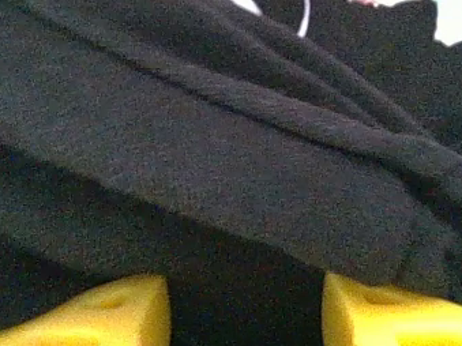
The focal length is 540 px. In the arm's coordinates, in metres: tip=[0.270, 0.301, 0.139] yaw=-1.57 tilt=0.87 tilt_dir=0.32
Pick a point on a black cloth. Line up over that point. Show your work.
Black cloth: pixel (47, 121)
Spot straight below the gripper: (244, 299)
Error right in the picture ≈ -0.011 m
Error up in the picture ≈ 0.022 m
Picture right, in the arm's axes = (cos(yaw), sin(yaw)) = (cos(-1.57), sin(-1.57)) = (0.001, -1.000)
Picture up, in the arm's axes = (-sin(yaw), cos(yaw)) = (1.000, 0.001)
Move = error right × picture right + error up × picture up = -0.011 × (0.001, -1.000) + 0.022 × (1.000, 0.001) = (0.022, 0.011) m
Target = tip + move = (0.270, 0.301) + (0.022, 0.011) = (0.292, 0.312) m
Length of the move = √(0.022² + 0.011²) = 0.025 m
Lined up before moving (within 0.02 m)? 0.025 ≥ 0.02, so no
